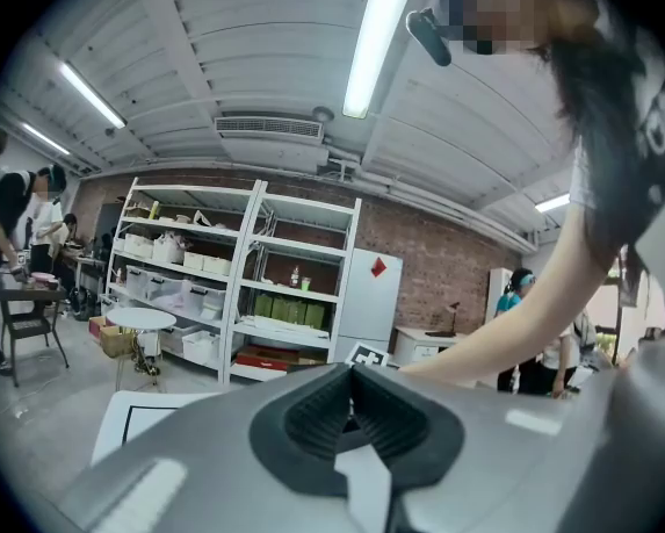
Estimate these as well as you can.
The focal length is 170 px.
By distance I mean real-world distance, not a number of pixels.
Please give distance of pixel <284, 231> from pixel <385, 203>.
Approximately 1.47 meters
Compute the norm of the vector from pixel <488, 269> to pixel <396, 229>.
Approximately 1.92 meters
From the camera, how far is pixel <385, 203>?
Approximately 2.42 meters
What depth would a depth sensor at the camera report for pixel <455, 286>?
Approximately 2.35 meters
Tell me how far it is between pixel <224, 218> and pixel <455, 286>.
Approximately 3.54 meters
